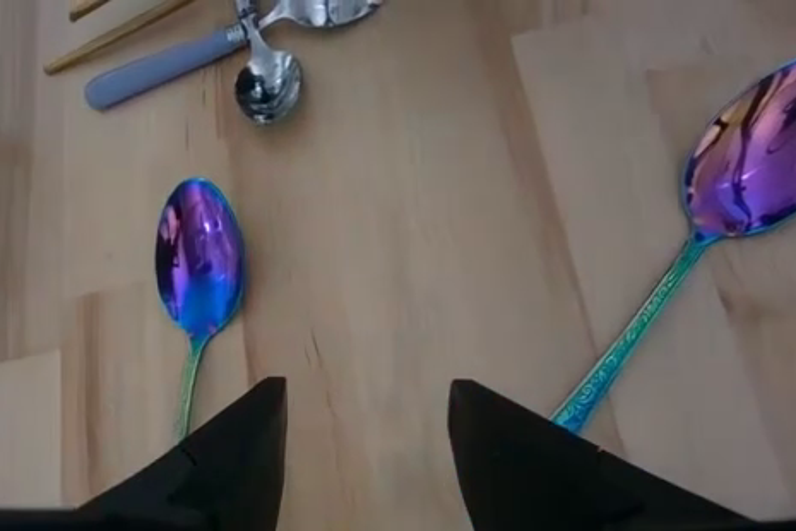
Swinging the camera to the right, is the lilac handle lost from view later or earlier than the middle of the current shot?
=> earlier
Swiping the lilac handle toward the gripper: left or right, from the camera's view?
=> right
